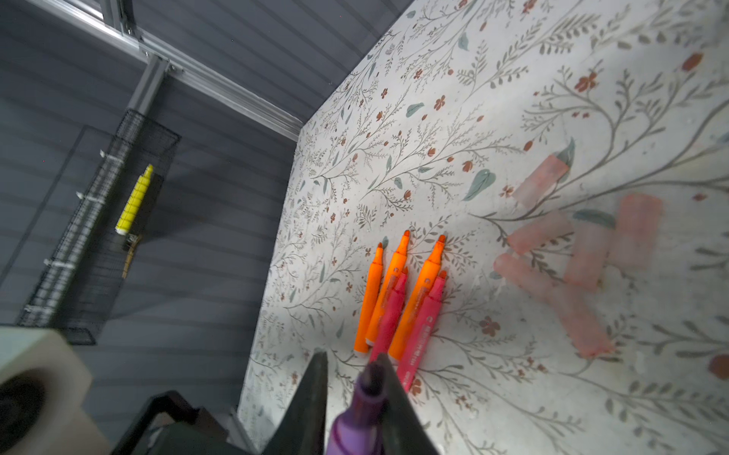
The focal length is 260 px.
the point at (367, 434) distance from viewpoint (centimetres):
7.1
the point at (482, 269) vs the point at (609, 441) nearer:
point at (609, 441)
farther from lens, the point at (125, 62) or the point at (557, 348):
point at (125, 62)
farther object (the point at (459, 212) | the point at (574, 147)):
point at (459, 212)
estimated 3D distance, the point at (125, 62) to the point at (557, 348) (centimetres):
89.6
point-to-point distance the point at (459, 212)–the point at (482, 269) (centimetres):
5.6
